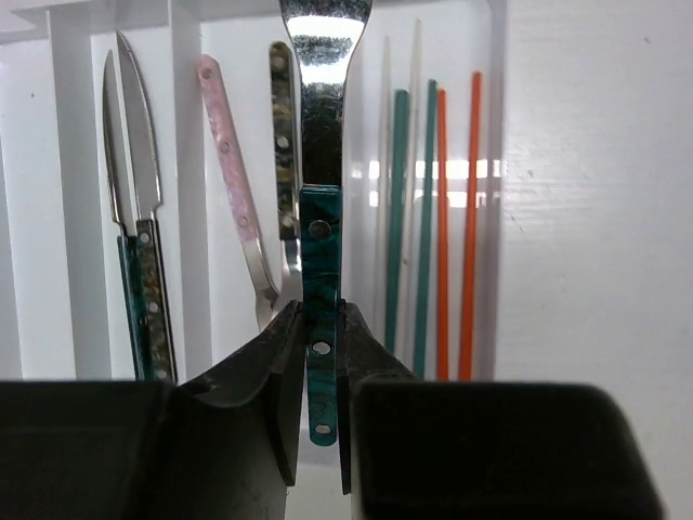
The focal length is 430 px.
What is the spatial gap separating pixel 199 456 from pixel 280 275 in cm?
22.2

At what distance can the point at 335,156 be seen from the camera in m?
0.116

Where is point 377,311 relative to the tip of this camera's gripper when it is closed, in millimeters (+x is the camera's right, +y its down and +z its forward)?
(29, 12, 109)

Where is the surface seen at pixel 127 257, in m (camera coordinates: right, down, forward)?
(-0.139, -0.005, 0.278)

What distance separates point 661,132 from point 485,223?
0.327ft

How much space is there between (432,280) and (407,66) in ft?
0.404

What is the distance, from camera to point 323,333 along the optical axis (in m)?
0.139

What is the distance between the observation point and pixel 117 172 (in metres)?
0.282

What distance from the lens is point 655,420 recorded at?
9.27 inches

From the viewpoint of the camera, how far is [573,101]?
0.228m

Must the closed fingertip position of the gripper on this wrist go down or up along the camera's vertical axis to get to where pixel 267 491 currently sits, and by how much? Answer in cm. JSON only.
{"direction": "down", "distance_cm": 2.4}

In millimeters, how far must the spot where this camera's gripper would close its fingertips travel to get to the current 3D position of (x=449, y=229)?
124

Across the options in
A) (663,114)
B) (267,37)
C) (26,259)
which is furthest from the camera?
(26,259)

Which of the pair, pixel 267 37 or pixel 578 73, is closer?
pixel 578 73

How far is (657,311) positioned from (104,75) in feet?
1.194

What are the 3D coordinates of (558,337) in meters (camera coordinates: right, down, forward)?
(0.126, 0.042, 0.241)

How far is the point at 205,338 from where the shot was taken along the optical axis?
0.929ft

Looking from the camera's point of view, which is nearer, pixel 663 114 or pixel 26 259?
pixel 663 114

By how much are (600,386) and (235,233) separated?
0.235 m

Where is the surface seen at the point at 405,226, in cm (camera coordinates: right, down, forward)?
(3.9, -2.2, 24.9)

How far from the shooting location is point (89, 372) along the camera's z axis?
11.51 inches

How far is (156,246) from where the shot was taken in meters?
0.279

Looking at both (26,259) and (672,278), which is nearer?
(672,278)

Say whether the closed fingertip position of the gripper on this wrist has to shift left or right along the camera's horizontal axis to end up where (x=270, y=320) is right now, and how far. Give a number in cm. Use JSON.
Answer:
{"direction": "left", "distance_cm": 3.8}

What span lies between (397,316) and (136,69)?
0.747ft

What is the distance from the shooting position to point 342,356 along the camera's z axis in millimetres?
94

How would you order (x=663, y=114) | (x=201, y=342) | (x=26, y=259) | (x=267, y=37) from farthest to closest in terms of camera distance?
(x=26, y=259), (x=201, y=342), (x=267, y=37), (x=663, y=114)
